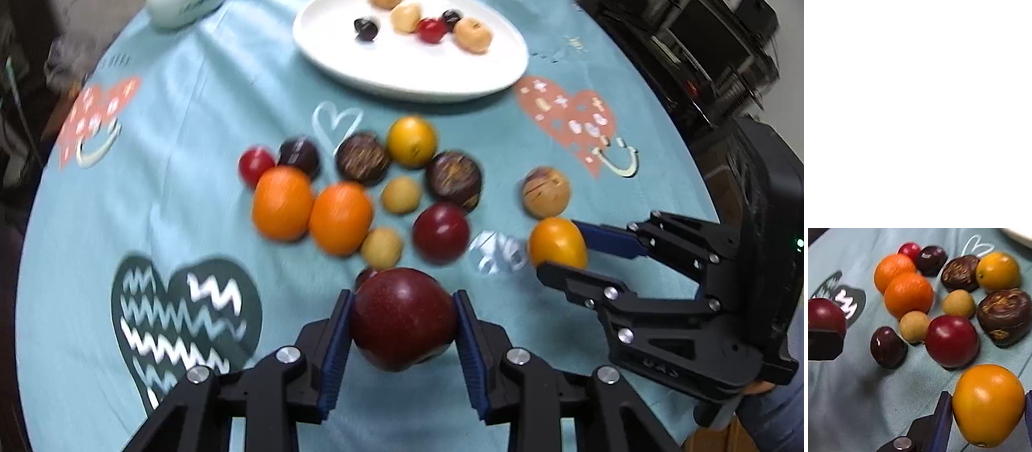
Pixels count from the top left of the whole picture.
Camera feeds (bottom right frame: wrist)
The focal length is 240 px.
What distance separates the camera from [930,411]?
169 mm

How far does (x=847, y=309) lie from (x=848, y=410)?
4.92 inches

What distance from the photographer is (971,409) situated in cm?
10.3

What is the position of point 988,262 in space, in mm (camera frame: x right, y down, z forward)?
(55, -65, 186)

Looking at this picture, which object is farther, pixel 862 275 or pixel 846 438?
pixel 862 275

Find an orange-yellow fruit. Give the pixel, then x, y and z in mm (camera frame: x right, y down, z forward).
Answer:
[989,404], at (30, 29, 100)

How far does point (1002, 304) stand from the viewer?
0.170 m

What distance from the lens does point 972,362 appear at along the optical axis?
0.178 meters

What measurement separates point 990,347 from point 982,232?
161mm

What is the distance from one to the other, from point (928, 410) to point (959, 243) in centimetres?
19.5

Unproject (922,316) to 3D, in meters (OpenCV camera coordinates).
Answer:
(0.002, -0.019, 0.199)

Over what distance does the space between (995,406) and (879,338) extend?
119mm

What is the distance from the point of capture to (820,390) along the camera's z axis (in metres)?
0.224

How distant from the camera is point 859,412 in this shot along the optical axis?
19.3 centimetres

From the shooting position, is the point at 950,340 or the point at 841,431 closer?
the point at 950,340

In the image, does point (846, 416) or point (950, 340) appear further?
point (846, 416)

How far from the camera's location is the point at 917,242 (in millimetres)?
305

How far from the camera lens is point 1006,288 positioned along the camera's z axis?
0.606ft
